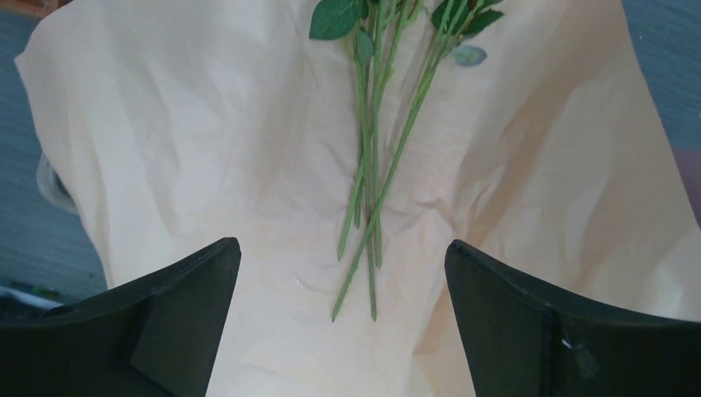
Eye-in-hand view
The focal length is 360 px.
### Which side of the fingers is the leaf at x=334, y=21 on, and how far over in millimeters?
6 millimeters to the left

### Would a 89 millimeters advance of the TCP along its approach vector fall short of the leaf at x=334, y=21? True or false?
True

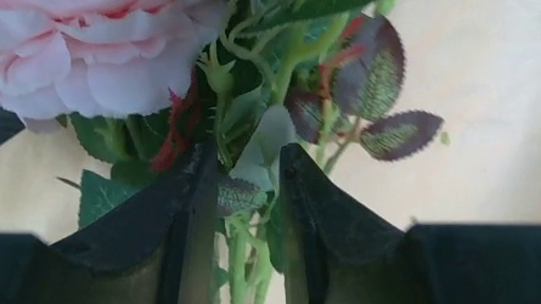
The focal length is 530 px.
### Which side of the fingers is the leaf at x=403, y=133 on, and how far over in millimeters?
54 millimeters to the right

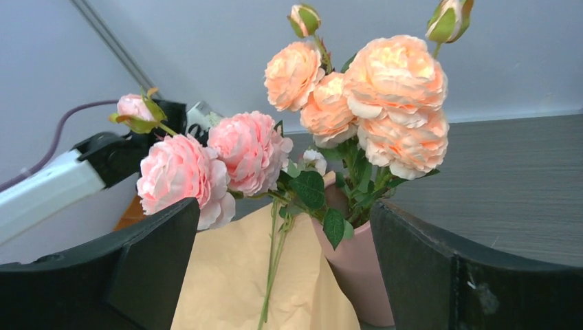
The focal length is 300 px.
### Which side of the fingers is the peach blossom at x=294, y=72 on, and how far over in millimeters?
10 millimeters to the right

